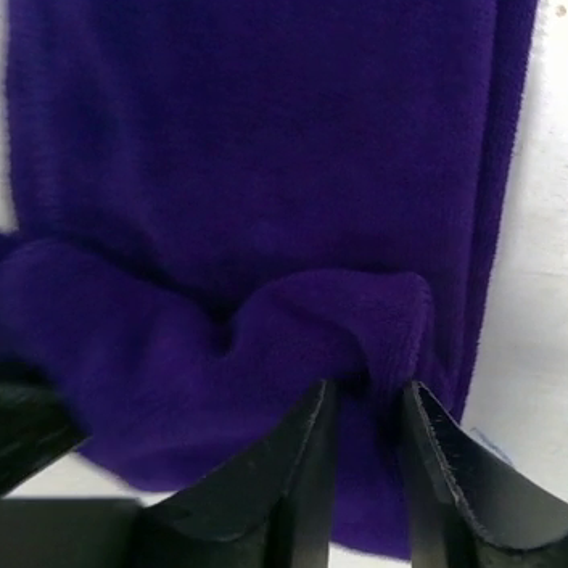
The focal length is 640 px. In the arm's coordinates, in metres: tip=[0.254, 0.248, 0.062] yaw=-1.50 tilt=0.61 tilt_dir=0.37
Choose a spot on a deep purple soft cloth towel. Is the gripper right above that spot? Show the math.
Deep purple soft cloth towel: pixel (261, 121)
Spot straight below the gripper: (374, 383)
Error right in the image ≈ -0.038 m
Error up in the image ≈ 0.063 m
Image right, in the arm's axes = (cos(yaw), sin(yaw)) = (cos(-1.50), sin(-1.50)) = (0.071, -0.997)
Image up, in the arm's axes = (-sin(yaw), cos(yaw)) = (0.997, 0.071)
Move = error right × image right + error up × image up = -0.038 × (0.071, -0.997) + 0.063 × (0.997, 0.071) = (0.060, 0.042) m
Goal = tip + move = (0.254, 0.248) + (0.060, 0.042) = (0.314, 0.290) m
Length of the move = √(0.060² + 0.042²) = 0.073 m
Lined up (within 0.02 m)? 0.073 ≥ 0.02, so no
